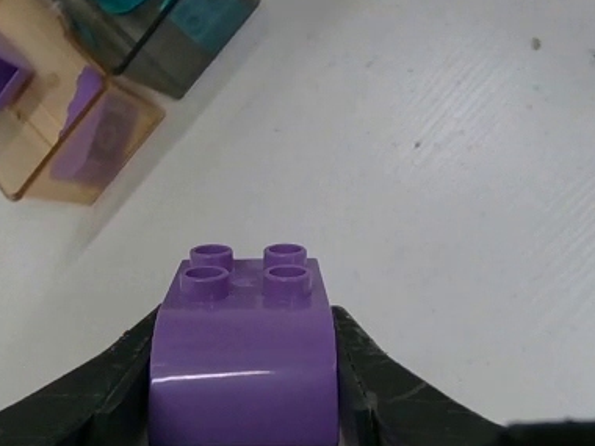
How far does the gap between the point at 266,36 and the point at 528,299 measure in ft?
0.616

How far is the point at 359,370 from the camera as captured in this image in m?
0.099

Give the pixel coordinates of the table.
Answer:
(520, 180)

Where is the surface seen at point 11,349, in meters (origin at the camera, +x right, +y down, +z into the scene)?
(-0.174, 0.077, 0.361)

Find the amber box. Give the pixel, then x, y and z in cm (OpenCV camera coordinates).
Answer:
[3,165], at (-15.0, -3.0, 30.8)

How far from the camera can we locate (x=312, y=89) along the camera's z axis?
1.053ft

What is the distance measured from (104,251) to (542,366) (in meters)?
0.238

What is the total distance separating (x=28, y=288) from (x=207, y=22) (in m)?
0.189

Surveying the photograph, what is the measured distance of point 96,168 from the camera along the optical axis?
32.7 centimetres

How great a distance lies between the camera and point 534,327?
281 mm

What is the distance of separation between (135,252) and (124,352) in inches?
9.49

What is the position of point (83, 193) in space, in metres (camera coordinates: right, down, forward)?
(-0.119, -0.016, 0.336)

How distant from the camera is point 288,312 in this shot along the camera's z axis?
0.106 m

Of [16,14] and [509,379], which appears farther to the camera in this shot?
[16,14]

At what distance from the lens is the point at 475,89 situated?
0.978 feet

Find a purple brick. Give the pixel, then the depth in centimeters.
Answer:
(243, 376), 9.6 centimeters

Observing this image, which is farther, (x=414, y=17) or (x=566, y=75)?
(x=414, y=17)

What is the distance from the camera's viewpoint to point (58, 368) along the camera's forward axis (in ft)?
1.151

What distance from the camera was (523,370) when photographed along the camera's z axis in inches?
11.06

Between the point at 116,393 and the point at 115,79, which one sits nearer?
the point at 116,393
